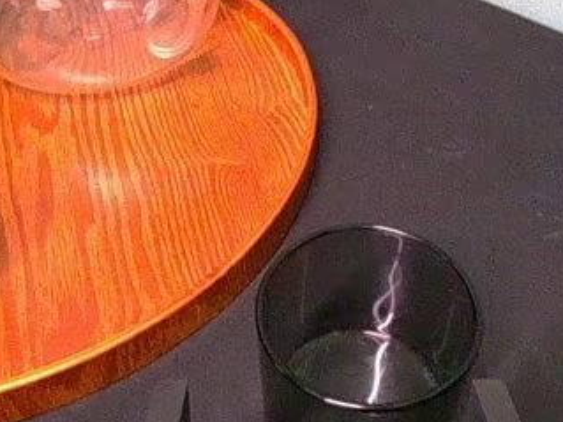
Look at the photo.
The round wooden tray seen at [180, 218] and the surface at [156, 329] differ in depth, and the closer of them is the surface at [156, 329].
Relative to the camera, the surface at [544, 101] sits at a depth of 14.0 inches.
Measured point to point, the surface at [436, 57] and the surface at [360, 292] are 7.6 inches apart.
The surface at [360, 292] has a depth from the camera of 9.7 inches.
